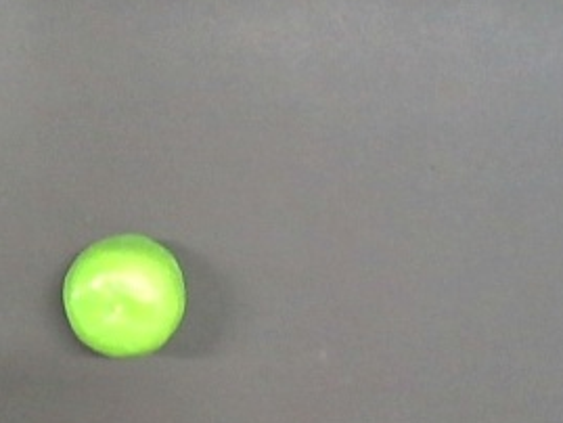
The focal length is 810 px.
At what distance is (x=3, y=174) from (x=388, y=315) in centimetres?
28.0

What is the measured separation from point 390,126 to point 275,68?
0.09 meters

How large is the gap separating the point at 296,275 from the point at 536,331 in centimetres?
17.4

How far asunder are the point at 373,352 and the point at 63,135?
259mm

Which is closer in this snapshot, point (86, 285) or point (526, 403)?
point (86, 285)

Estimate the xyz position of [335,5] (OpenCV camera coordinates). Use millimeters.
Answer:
(33, -130, 547)

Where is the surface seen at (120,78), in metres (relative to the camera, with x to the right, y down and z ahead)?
(-0.106, -0.086, 0.537)

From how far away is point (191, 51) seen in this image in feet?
1.77

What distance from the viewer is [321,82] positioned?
550mm

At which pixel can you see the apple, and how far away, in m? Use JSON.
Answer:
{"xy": [124, 296], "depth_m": 0.481}

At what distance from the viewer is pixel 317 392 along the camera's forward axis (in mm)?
569

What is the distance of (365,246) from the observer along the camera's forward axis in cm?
56.2

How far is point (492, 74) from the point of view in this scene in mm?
561

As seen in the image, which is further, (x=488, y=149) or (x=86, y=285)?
(x=488, y=149)

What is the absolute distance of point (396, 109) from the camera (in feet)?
1.82

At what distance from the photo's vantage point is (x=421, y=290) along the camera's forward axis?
56.9 centimetres

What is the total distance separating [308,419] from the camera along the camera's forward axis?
57.0cm
